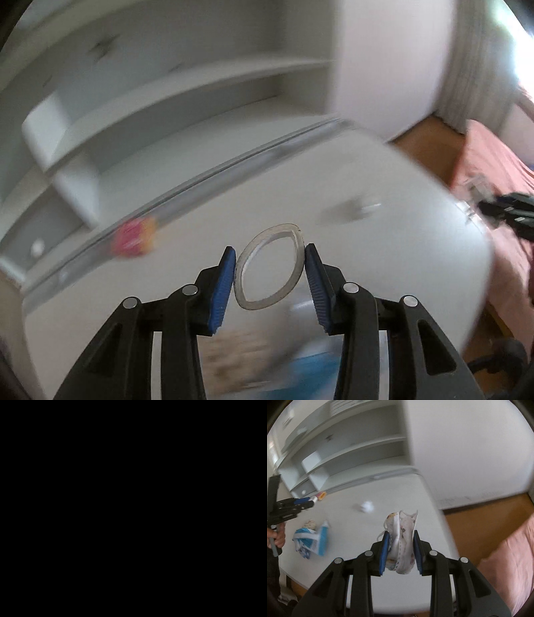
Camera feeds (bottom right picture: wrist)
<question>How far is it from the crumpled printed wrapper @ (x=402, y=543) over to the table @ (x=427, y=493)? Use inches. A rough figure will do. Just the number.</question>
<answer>8</answer>
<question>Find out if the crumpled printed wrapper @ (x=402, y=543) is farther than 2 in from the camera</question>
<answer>yes</answer>
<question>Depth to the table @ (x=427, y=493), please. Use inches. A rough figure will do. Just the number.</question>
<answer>11</answer>
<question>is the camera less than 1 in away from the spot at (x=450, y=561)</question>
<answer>no</answer>
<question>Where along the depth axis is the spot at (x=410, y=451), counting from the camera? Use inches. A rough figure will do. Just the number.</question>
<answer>13</answer>
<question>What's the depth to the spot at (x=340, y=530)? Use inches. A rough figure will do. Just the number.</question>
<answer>9</answer>
